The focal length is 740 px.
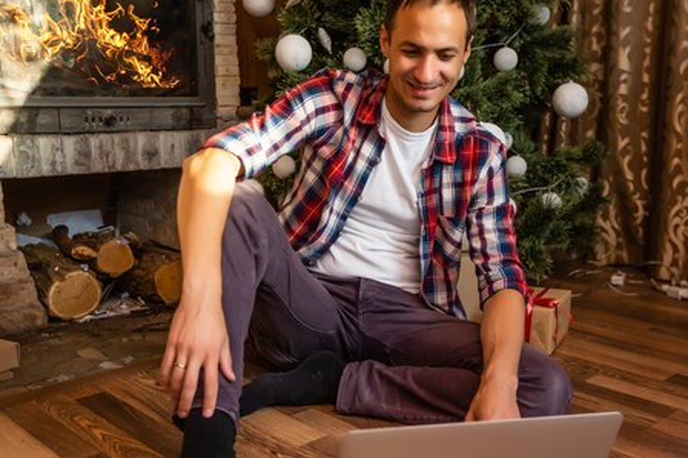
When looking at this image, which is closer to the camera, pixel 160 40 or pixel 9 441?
pixel 9 441

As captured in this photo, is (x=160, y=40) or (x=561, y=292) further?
(x=160, y=40)

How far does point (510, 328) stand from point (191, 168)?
57 centimetres

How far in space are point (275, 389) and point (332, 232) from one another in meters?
0.33

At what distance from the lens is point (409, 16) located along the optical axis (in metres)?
1.27

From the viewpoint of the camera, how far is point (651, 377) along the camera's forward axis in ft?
5.56

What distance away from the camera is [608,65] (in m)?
2.62

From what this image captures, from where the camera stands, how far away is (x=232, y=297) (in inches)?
43.0

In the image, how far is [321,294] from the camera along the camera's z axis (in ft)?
4.45

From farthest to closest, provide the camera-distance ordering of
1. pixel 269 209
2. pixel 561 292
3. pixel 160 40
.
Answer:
pixel 160 40 → pixel 561 292 → pixel 269 209

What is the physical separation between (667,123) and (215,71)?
60.2 inches

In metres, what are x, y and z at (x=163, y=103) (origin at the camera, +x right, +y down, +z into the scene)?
(-0.57, -0.40, 2.40)

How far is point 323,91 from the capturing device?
1395mm

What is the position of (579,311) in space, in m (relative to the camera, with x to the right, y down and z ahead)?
(0.72, 0.25, 2.23)

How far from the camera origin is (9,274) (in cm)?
210

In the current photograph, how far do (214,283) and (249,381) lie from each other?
613mm

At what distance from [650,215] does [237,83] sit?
1.53 m

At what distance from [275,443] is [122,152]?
1.28m

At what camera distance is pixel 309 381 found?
4.74 ft

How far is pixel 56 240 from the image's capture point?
8.16 ft

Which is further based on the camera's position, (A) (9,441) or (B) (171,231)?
(B) (171,231)

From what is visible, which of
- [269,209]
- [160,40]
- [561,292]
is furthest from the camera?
[160,40]

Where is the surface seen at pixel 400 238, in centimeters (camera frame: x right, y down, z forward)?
(11, 2, 145)
